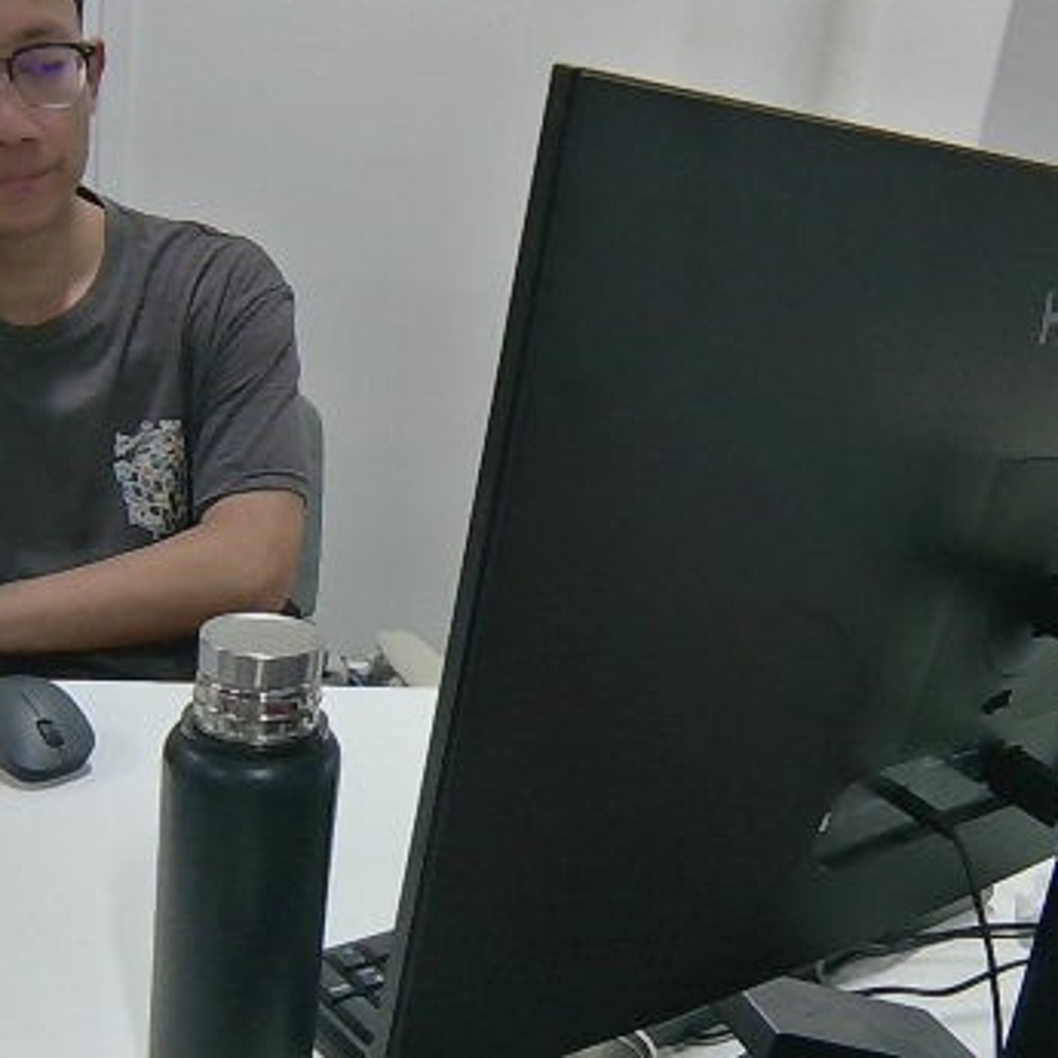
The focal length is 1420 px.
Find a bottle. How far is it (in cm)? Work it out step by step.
Location: (249, 755)
Edges: (158, 872), (326, 884)
Apparent size = sqrt((326 - 158)**2 + (884 - 872)**2) = 168 px
Physical size ~ 6.7 cm
Distance from the camera = focal length * physical size / apparent size = 1420 * 6.7 / 168 = 56.6 cm
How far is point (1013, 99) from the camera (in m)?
1.647
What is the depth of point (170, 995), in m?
0.591
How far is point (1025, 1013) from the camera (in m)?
0.572
